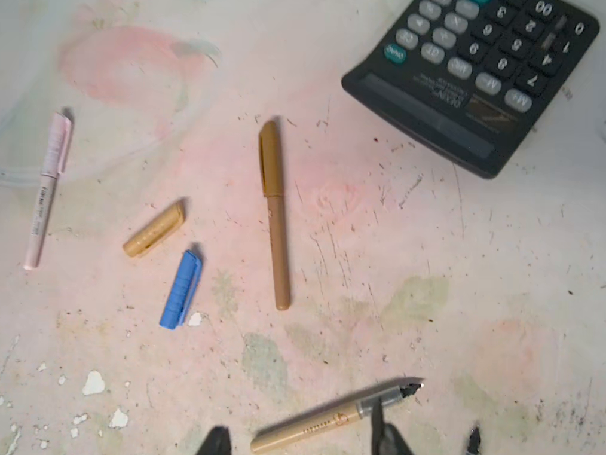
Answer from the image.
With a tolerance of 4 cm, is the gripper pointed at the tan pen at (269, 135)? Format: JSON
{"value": true}
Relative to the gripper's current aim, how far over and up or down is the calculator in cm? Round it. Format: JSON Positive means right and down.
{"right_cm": 12, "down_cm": -5}
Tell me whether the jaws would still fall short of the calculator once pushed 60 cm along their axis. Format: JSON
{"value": false}
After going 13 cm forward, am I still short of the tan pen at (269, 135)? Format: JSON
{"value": true}
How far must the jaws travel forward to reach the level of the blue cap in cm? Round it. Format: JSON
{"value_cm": 20}
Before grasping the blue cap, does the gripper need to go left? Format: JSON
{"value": true}
